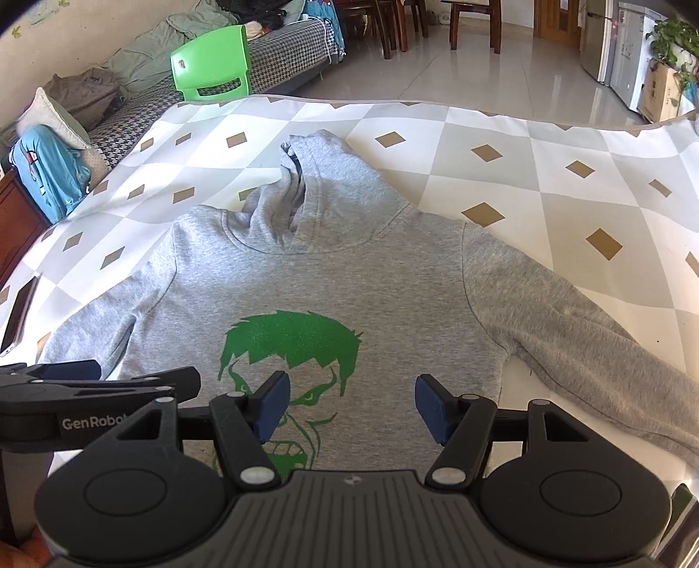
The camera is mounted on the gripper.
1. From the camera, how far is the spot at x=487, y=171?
Close to 44.1 centimetres.
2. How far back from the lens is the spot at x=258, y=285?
33.4 centimetres.
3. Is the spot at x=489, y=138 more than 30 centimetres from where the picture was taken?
Yes.
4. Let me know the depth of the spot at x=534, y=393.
That's 22.9 centimetres.
